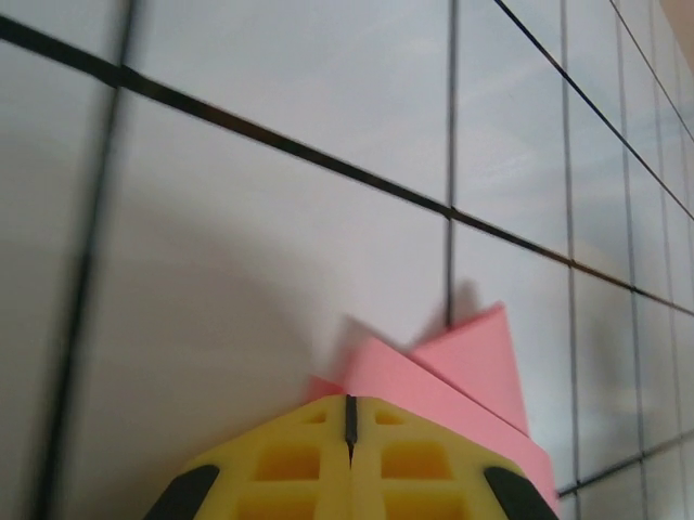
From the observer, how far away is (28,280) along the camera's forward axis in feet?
0.21

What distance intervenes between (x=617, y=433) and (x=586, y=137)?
0.530ft

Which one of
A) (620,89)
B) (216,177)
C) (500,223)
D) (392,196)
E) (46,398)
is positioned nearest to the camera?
(46,398)

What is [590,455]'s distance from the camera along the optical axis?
0.20 m

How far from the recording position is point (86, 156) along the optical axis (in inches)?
2.76

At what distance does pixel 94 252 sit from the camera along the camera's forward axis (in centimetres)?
7.0

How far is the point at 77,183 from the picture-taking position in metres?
0.07

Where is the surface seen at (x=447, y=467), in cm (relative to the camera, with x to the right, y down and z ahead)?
(1.6, 3.2, 6.6)

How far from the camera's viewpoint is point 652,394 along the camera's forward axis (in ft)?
0.91

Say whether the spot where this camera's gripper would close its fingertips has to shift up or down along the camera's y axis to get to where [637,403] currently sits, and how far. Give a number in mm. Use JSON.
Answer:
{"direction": "down", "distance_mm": 50}

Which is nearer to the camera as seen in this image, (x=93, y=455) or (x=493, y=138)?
(x=93, y=455)

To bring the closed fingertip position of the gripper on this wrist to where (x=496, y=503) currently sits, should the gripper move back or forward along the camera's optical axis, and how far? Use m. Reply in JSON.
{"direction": "back", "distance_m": 0.038}

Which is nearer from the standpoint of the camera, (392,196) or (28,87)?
(28,87)

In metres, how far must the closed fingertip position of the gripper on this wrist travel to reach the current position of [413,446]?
0.03

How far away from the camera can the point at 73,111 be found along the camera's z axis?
69mm

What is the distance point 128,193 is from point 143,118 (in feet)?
0.05

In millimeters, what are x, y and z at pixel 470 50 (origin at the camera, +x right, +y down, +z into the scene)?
(46, -79, 158)

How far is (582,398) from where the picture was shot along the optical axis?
199 mm

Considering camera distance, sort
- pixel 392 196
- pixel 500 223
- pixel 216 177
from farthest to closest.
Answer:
pixel 500 223, pixel 392 196, pixel 216 177

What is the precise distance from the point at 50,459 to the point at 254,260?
0.05 m

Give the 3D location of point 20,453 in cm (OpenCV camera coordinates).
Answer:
(-4.7, 2.7, 6.1)

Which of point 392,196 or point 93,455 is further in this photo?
point 392,196

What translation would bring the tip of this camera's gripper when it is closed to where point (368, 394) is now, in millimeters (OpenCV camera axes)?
(4, -2, 11)

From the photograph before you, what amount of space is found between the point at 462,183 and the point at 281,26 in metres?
0.08

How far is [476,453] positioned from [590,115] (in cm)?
24.1

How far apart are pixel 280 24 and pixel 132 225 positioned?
0.06 m

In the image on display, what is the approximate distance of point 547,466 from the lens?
160mm
